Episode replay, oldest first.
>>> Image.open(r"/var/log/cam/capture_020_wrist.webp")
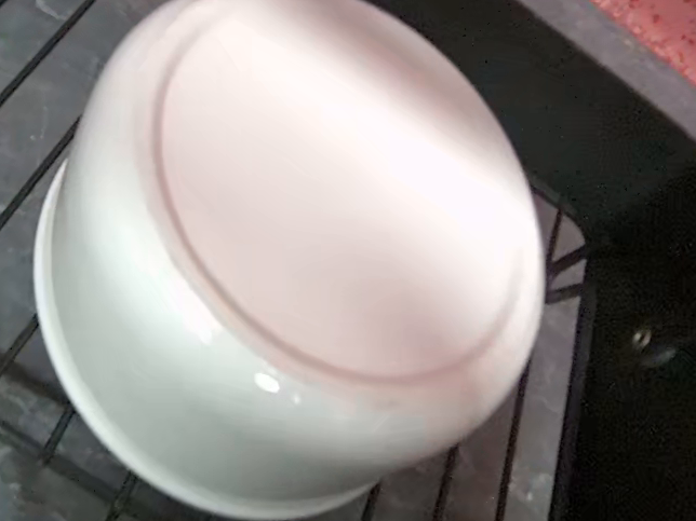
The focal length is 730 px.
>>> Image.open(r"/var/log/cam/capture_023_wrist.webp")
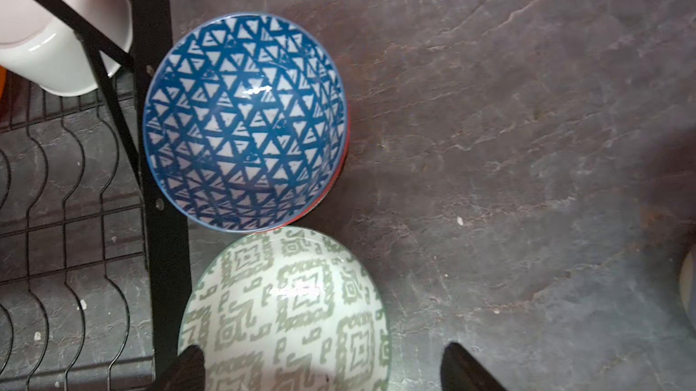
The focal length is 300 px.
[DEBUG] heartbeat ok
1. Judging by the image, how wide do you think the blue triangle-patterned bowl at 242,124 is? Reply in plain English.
The width of the blue triangle-patterned bowl at 242,124 is 11.7 cm.
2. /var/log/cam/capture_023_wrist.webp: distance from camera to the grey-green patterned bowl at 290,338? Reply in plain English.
Relative to the camera, the grey-green patterned bowl at 290,338 sits at a depth of 20.6 cm.
